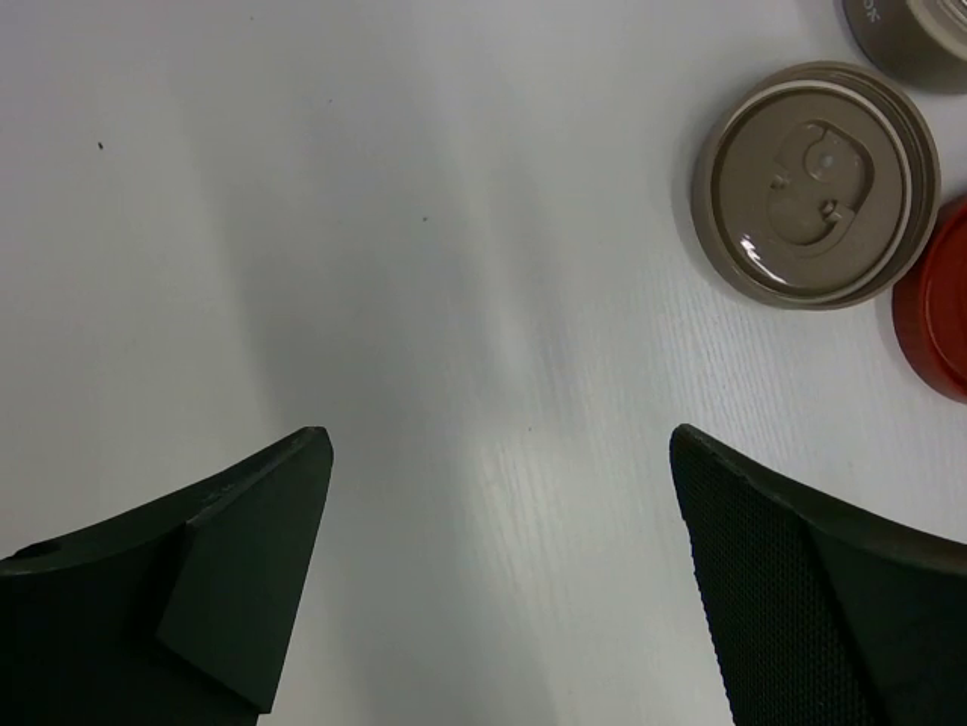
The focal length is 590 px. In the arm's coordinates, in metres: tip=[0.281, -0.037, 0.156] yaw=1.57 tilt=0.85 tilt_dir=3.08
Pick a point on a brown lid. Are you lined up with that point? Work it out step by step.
Brown lid: at (818, 177)
Spot straight below the gripper: (478, 397)
Offset right in the image: about 0.166 m
Offset up in the image: about 0.108 m
Image right, in the arm's axes = (cos(yaw), sin(yaw)) = (cos(1.57), sin(1.57)) = (0.001, 1.000)
Image up, in the arm's axes = (-sin(yaw), cos(yaw)) = (-1.000, 0.001)
Move = offset right * image right + offset up * image up = 0.166 * (0.001, 1.000) + 0.108 * (-1.000, 0.001) = (-0.108, 0.166) m
Target = tip + move = (0.281, -0.037) + (-0.108, 0.166) = (0.173, 0.129) m
Length of the move = sqrt((-0.108)^2 + 0.166^2) = 0.198 m
Lined up (within 0.02 m)? 0.198 >= 0.02, so no
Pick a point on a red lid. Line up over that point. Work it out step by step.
Red lid: at (931, 294)
Spot straight below the gripper: (478, 397)
Offset right in the image: about 0.225 m
Offset up in the image: about 0.051 m
Image right, in the arm's axes = (cos(yaw), sin(yaw)) = (cos(1.57), sin(1.57)) = (0.001, 1.000)
Image up, in the arm's axes = (-sin(yaw), cos(yaw)) = (-1.000, 0.001)
Move = offset right * image right + offset up * image up = 0.225 * (0.001, 1.000) + 0.051 * (-1.000, 0.001) = (-0.051, 0.225) m
Target = tip + move = (0.281, -0.037) + (-0.051, 0.225) = (0.230, 0.188) m
Length of the move = sqrt((-0.051)^2 + 0.225^2) = 0.231 m
Lined up to begin with (within 0.02 m)? 0.231 >= 0.02, so no
